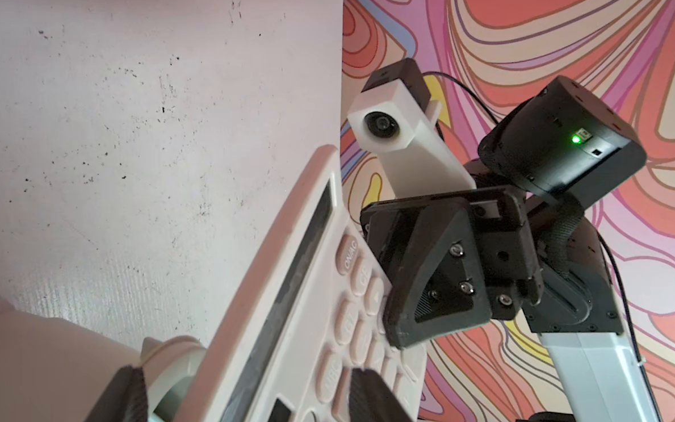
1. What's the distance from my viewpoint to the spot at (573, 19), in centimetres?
Approx. 59.5 cm
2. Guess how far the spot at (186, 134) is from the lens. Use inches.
Approx. 12.9 in
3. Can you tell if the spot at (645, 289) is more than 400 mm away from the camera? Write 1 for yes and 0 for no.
1
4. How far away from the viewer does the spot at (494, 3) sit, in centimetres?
Approx. 61.9 cm
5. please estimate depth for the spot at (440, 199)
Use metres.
Approx. 0.252 m
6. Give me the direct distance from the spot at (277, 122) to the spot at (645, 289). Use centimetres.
Approx. 61.2 cm
